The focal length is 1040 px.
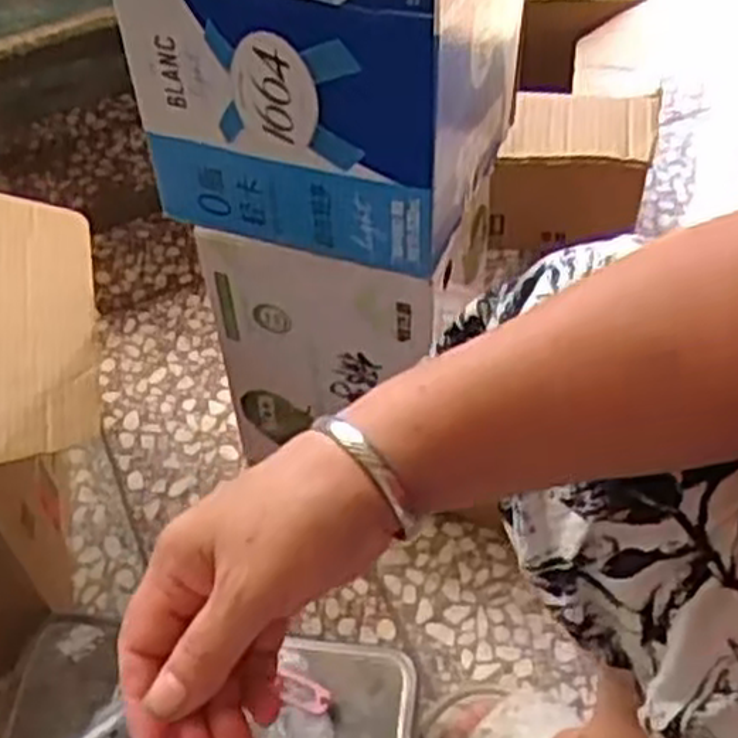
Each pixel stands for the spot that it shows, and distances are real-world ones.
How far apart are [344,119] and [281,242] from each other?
129mm

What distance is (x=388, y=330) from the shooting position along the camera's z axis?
0.76 m

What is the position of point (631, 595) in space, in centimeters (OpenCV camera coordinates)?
(11.6, 10.0, 47.5)

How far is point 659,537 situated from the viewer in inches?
18.00

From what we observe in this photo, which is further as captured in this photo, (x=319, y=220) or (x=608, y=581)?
(x=319, y=220)

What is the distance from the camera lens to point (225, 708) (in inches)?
15.41

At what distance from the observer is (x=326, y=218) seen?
0.69 metres

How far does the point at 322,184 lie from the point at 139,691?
0.38m

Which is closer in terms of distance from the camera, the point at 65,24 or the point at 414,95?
the point at 414,95

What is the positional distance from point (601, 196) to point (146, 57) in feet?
2.21

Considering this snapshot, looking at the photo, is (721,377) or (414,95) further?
(414,95)

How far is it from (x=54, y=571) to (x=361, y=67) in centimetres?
53.8

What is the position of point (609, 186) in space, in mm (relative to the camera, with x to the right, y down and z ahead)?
(266, -204, 1164)

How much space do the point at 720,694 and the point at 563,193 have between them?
75.6cm

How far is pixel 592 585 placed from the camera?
493 mm

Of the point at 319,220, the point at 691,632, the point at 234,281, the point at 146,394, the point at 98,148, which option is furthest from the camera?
the point at 98,148

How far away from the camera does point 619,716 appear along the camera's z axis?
0.67 meters

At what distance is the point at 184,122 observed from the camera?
2.179ft

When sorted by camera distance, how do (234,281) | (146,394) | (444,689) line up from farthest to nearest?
(146,394) > (444,689) > (234,281)

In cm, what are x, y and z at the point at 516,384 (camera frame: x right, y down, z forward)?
(5.3, 0.5, 38.5)

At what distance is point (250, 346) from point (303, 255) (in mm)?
127

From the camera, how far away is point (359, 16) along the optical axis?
56.1cm

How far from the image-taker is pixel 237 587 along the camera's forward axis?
13.94 inches
